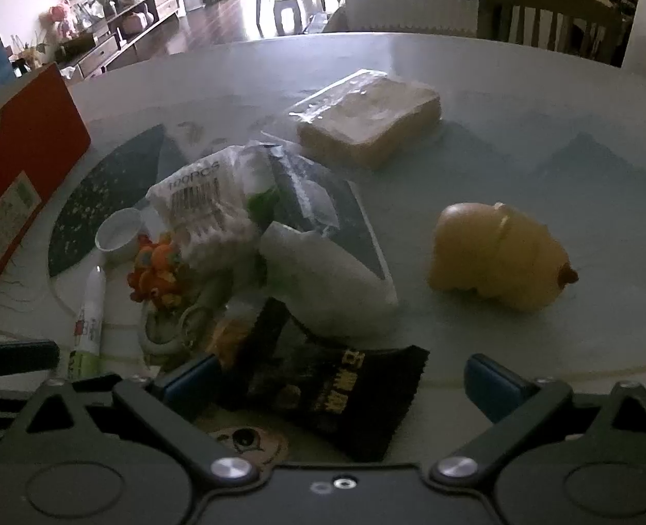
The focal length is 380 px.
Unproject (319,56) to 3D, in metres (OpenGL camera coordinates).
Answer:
(-0.008, 0.245, -0.414)

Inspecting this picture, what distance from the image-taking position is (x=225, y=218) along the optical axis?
19.4cm

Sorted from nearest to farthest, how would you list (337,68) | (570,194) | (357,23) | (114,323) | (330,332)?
(330,332) < (114,323) < (570,194) < (337,68) < (357,23)

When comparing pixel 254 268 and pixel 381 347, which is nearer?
pixel 381 347

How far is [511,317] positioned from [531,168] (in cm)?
13.8

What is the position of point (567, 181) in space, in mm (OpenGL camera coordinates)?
(184, 63, -246)

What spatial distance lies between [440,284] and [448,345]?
1.20 inches

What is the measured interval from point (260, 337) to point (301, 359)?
25 millimetres

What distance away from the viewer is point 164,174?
0.973ft

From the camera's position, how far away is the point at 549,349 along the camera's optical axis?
0.171 metres

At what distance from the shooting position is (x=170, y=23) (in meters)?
3.383

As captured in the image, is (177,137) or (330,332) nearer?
(330,332)

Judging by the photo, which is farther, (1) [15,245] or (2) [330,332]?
(1) [15,245]

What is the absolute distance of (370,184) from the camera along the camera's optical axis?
0.259 meters

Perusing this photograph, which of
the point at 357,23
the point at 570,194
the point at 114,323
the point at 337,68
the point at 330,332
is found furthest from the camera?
the point at 357,23

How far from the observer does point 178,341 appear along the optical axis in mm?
183

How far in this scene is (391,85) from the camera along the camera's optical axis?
29.6cm

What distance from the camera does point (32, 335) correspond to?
211 mm

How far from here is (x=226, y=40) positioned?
2673 millimetres

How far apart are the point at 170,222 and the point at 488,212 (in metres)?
0.165

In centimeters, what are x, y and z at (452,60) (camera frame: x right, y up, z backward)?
(14.6, 23.6, -38.6)

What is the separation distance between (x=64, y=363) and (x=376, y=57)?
0.423 m

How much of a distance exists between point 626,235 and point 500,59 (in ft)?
0.961
